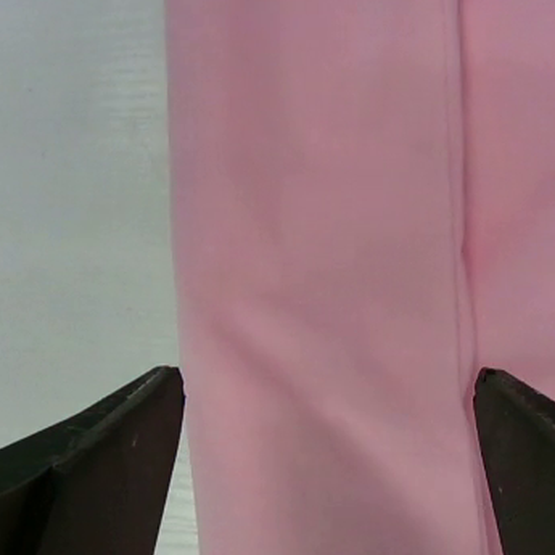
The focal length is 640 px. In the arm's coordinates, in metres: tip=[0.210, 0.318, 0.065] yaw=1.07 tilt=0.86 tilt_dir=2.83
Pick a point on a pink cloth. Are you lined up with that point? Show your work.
Pink cloth: at (422, 100)
Spot straight below the gripper: (371, 354)
Error right in the picture ≈ 0.018 m
Error up in the picture ≈ 0.084 m
Picture right, in the arm's axes = (cos(yaw), sin(yaw)) = (cos(1.07), sin(1.07)) = (0.480, 0.877)
Picture up, in the arm's axes = (-sin(yaw), cos(yaw)) = (-0.877, 0.480)
Move = error right · picture right + error up · picture up = 0.018 · (0.480, 0.877) + 0.084 · (-0.877, 0.480) = (-0.065, 0.056) m
New position = tip + move = (0.210, 0.318) + (-0.065, 0.056) = (0.145, 0.374) m
Length of the move = √((-0.065)² + 0.056²) = 0.086 m
Lined up (within 0.02 m)? 0.086 ≥ 0.02, so no
